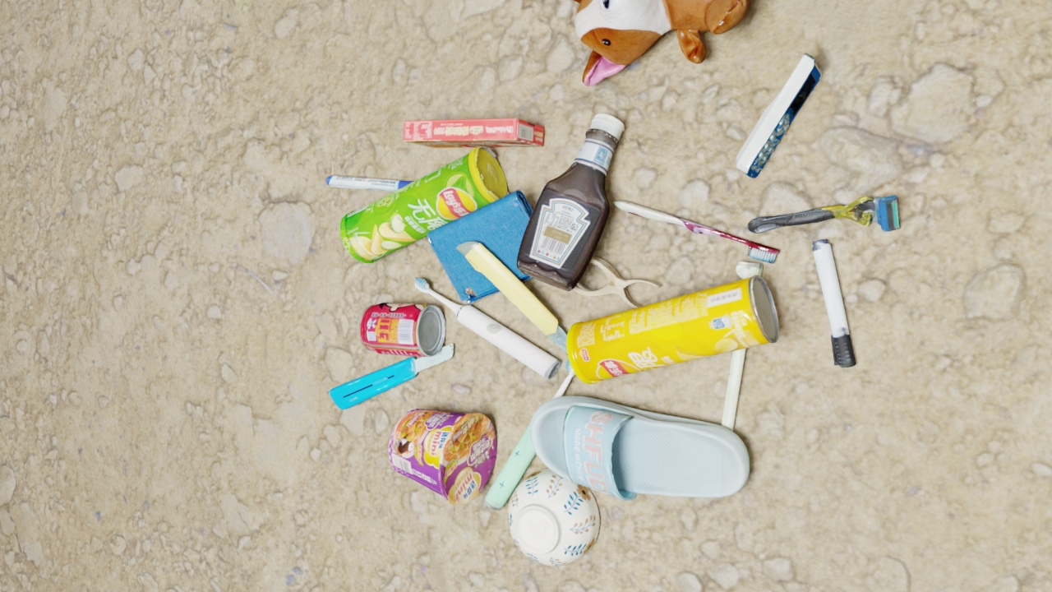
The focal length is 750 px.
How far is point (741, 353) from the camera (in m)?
0.789
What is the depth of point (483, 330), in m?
0.914
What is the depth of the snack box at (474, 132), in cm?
89.1
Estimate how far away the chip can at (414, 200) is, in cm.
93.1
